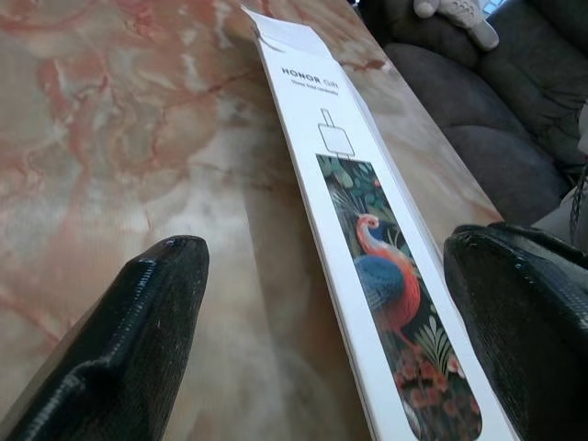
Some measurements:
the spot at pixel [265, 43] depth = 24 cm
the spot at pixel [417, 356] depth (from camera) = 14 cm
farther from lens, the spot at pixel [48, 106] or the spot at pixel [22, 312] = the spot at pixel [48, 106]
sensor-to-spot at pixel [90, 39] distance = 23 cm
